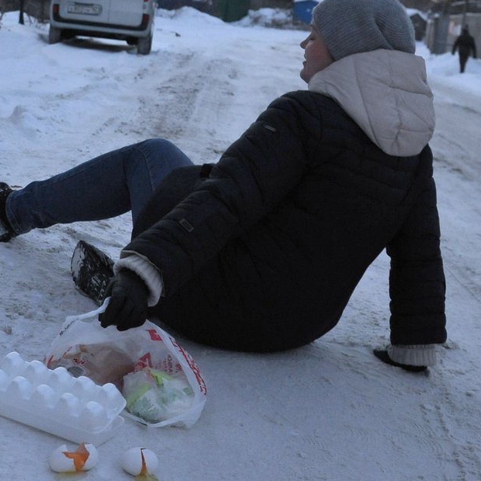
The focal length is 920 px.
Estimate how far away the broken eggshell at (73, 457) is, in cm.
216.8
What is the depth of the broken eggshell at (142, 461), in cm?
222.1
